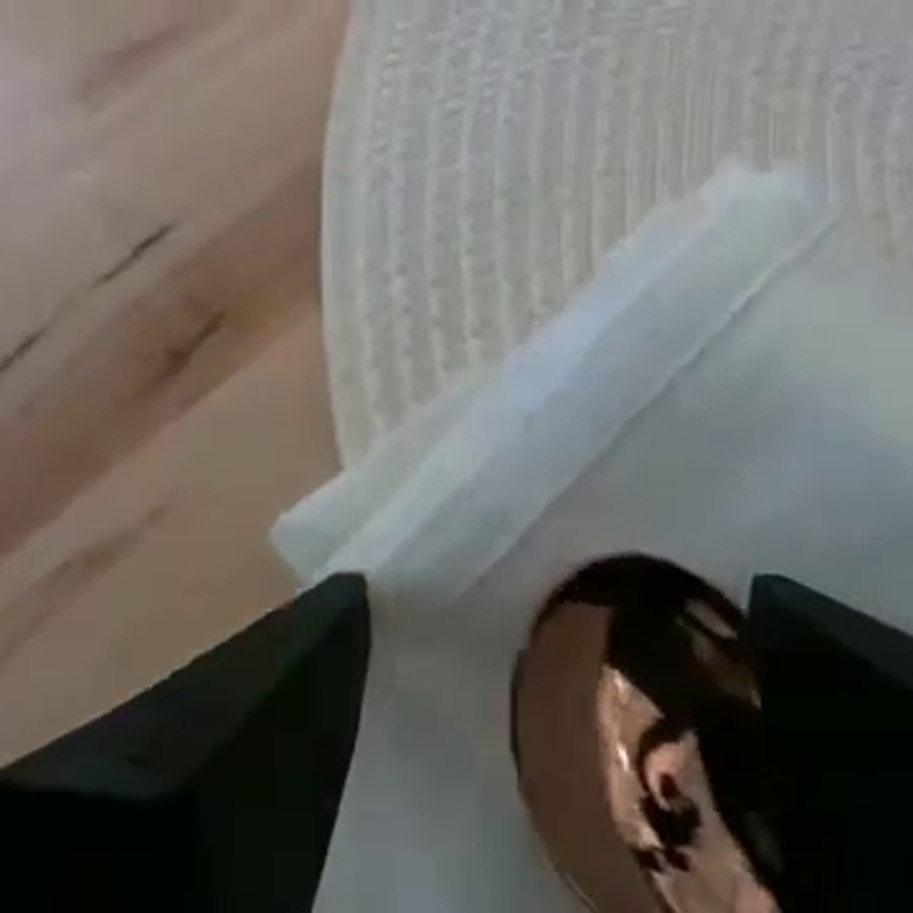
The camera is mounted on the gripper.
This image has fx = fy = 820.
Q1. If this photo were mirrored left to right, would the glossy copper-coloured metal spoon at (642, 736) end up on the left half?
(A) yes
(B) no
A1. (A) yes

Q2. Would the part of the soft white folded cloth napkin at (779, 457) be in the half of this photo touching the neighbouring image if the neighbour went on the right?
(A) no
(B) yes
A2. (B) yes

